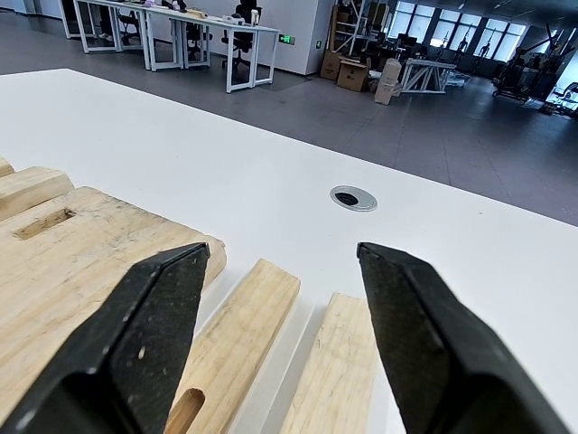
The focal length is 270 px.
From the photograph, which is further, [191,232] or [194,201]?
[194,201]

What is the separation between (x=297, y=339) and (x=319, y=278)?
0.061m

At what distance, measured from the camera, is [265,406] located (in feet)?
0.481

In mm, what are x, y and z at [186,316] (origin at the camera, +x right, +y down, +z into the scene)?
(-30, 25, 85)

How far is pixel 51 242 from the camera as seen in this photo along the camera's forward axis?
182 millimetres

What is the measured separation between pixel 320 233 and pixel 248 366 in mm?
164

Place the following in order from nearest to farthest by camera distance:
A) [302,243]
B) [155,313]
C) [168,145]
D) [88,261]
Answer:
[155,313] → [88,261] → [302,243] → [168,145]

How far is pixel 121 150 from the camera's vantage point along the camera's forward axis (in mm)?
360

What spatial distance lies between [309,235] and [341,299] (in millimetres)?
100

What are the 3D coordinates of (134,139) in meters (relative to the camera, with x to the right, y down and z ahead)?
(-0.212, -0.133, 0.386)

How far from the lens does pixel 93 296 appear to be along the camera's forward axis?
0.153 meters

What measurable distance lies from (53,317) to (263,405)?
118mm

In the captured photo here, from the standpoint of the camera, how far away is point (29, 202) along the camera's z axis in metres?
0.234

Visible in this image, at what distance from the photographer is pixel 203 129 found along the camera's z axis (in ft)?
1.452

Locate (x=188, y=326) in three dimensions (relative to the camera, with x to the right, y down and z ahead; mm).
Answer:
(-31, 29, 87)

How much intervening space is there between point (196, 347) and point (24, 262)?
121mm

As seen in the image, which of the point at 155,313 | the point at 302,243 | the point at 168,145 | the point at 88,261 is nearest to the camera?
the point at 155,313

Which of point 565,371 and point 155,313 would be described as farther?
point 565,371

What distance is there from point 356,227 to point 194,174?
0.202 metres

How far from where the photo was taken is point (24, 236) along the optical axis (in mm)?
190

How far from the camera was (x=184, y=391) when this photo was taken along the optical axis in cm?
12.8

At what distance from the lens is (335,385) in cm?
13.9

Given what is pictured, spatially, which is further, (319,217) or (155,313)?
(319,217)
